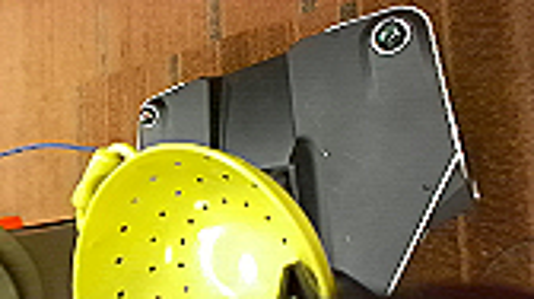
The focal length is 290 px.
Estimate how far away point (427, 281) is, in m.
0.62
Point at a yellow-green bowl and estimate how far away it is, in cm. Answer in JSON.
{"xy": [192, 230], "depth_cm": 15.8}
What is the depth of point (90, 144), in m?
1.27
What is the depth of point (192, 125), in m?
0.62
